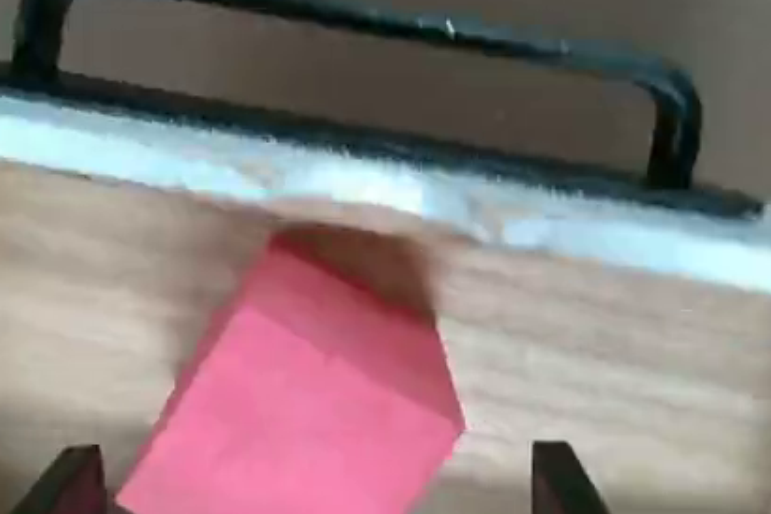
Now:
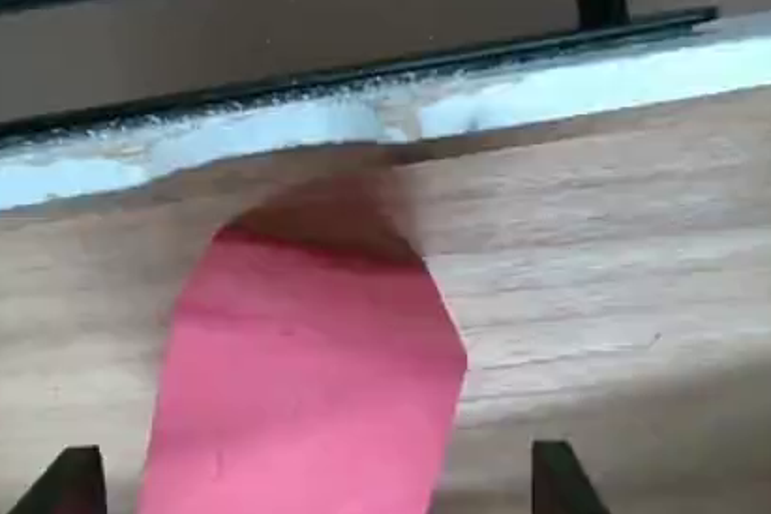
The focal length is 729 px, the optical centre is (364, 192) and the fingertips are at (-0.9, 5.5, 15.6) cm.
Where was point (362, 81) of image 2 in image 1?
[457, 168]
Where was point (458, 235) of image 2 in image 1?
[473, 309]
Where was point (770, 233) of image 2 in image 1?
[733, 394]
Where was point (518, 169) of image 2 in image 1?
[544, 269]
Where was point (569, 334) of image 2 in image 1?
[534, 424]
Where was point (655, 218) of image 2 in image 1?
[641, 350]
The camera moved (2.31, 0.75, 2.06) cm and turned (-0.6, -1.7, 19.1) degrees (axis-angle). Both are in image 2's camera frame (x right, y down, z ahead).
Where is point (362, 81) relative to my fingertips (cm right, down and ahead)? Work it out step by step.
In image 1: (457, 168)
Lens distortion: small
With the camera's turn undone = (457, 168) rotated by (0.6, 1.7, -19.1) degrees = (464, 128)
Parallax in x = 464 − 362 = 102 px
Pixels from centre = 464 − 364 = 100 px
Depth = (focal length × move right − pixels from centre × move ahead) ÷ parallax = (729 × 2.31 − 100 × 2.06) ÷ 102 = (1683.99 − 206) ÷ 102 = 1477.99 ÷ 102 = 14.5 cm
Right of the camera = (x − centre x) × depth ÷ focal length = (362 − 364) × 14.5 ÷ 729 = 0.0 cm
Down from the camera = (y − centre y) × depth ÷ focal length = (81 − 192) × 14.5 ÷ 729 = -2.2 cm
Offset = (right, down, depth) − fingertips = (0.0, -2.2, 14.5) − (-0.9, 5.5, 15.6) = (0.9, -7.7, -1.1) cm
Is that point where the fingertips would close? no
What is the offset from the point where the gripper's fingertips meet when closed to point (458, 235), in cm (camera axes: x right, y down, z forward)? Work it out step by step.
In image 1: (473, 309)
Lens distortion: small
With the camera's turn undone = (473, 309) rotated by (0.6, 1.7, -19.1) degrees = (526, 256)
Parallax in x = 526 − 458 = 68 px
Pixels from centre = 526 − 364 = 162 px
Depth = (focal length × move right − pixels from centre × move ahead) ÷ parallax = (729 × 2.31 − 162 × 2.06) ÷ 68 = (1683.99 − 333.72) ÷ 68 = 1350.27 ÷ 68 = 19.9 cm
Right of the camera = (x − centre x) × depth ÷ focal length = (458 − 364) × 19.9 ÷ 729 = 2.6 cm
Down from the camera = (y − centre y) × depth ÷ focal length = (235 − 192) × 19.9 ÷ 729 = 1.2 cm
Offset = (right, down, depth) − fingertips = (2.6, 1.2, 19.9) − (-0.9, 5.5, 15.6) = (3.5, -4.3, 4.3) cm
Is that point where the fingertips would close? no
